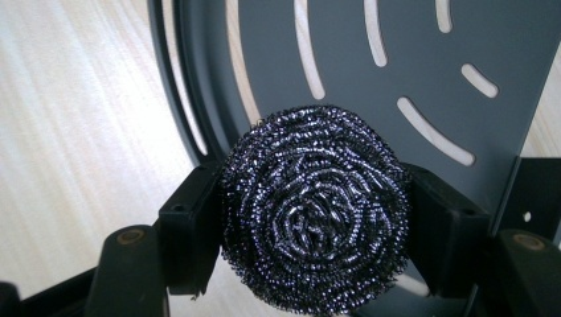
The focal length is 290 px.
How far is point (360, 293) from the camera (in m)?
0.068
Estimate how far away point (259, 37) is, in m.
0.167
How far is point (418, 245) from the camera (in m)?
0.075
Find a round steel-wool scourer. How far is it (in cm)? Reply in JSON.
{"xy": [316, 180], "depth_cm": 6.7}
